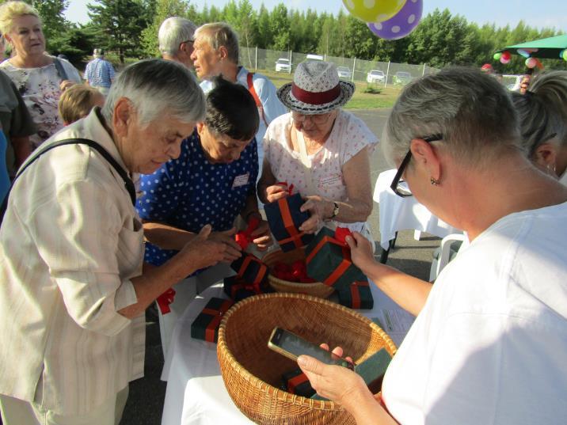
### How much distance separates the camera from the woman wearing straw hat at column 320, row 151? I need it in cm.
200

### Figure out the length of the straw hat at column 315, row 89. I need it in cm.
29

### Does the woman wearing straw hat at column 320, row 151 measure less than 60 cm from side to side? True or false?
true

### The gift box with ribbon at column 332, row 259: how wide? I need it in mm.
145

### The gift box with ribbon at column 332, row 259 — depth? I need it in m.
1.55

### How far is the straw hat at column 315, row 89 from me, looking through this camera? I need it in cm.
193

